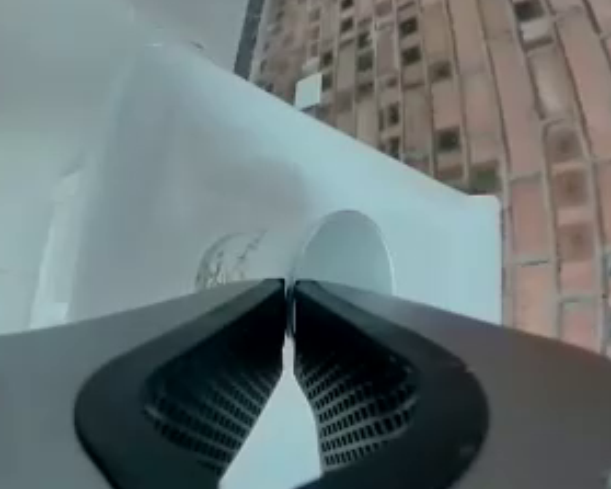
point column 425, row 121 distance to camera	55.3 cm
depth reading for point column 40, row 9	61.6 cm
point column 552, row 290 depth value	41.5 cm
lens-to-point column 401, row 77 distance	58.7 cm
point column 522, row 323 z distance from camera	44.2 cm
point column 559, row 251 observed depth	40.8 cm
